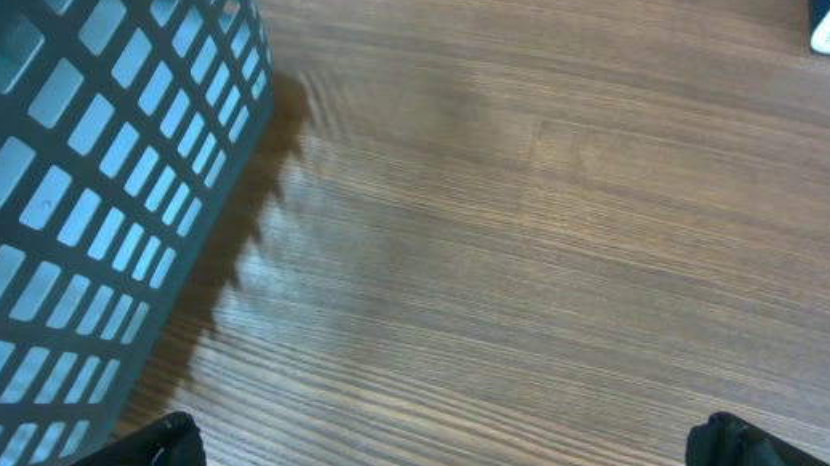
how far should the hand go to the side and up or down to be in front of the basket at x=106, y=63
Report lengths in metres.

Left: 0.148 m; up: 0.050 m

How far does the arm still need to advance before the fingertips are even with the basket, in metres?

0.162 m

